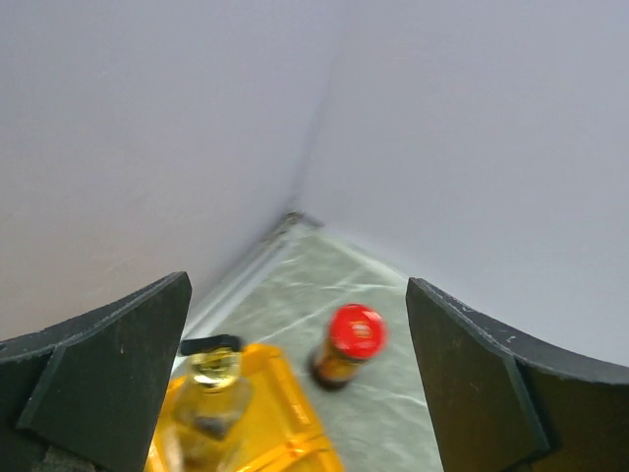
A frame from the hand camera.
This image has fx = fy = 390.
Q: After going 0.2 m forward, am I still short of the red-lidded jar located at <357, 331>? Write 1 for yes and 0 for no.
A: 0
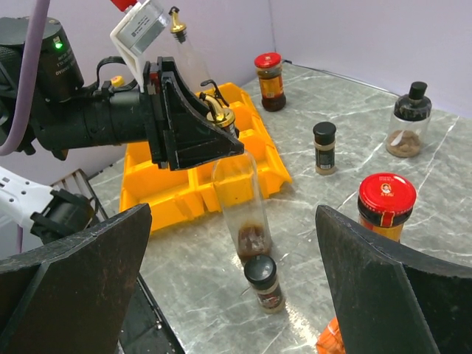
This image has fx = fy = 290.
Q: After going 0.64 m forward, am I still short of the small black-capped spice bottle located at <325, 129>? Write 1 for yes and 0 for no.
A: 0
